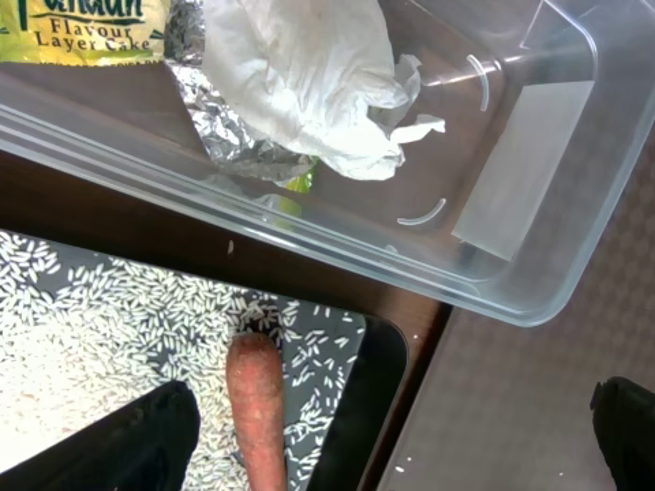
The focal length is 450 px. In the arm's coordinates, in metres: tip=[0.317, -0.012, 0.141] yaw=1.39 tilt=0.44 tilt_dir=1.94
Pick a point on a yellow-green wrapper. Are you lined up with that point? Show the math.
Yellow-green wrapper: at (81, 33)
Spot straight below the gripper: (283, 248)
Offset right in the image ≈ -0.075 m
Offset up in the image ≈ 0.095 m
Image right, in the arm's axes = (cos(yaw), sin(yaw)) = (cos(1.39), sin(1.39)) = (0.180, 0.984)
Image up, in the arm's axes = (-sin(yaw), cos(yaw)) = (-0.984, 0.180)
Move = offset right · image right + offset up · image up = -0.075 · (0.180, 0.984) + 0.095 · (-0.984, 0.180) = (-0.107, -0.057) m
New position = tip + move = (0.317, -0.012) + (-0.107, -0.057) = (0.210, -0.069) m
Distance to move = √((-0.107)² + (-0.057)²) = 0.121 m
Lined up (within 0.02 m)? 0.121 ≥ 0.02, so no
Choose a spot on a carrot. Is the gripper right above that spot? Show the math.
Carrot: at (254, 363)
Spot straight below the gripper: (283, 248)
Offset right in the image ≈ -0.020 m
Offset up in the image ≈ -0.049 m
Image right, in the arm's axes = (cos(yaw), sin(yaw)) = (cos(1.39), sin(1.39)) = (0.180, 0.984)
Image up, in the arm's axes = (-sin(yaw), cos(yaw)) = (-0.984, 0.180)
Move = offset right · image right + offset up · image up = -0.020 · (0.180, 0.984) + (-0.049) · (-0.984, 0.180) = (0.045, -0.028) m
New position = tip + move = (0.317, -0.012) + (0.045, -0.028) = (0.362, -0.040) m
Distance to move = √(0.045² + (-0.028)²) = 0.053 m
Lined up (within 0.02 m)? 0.053 ≥ 0.02, so no
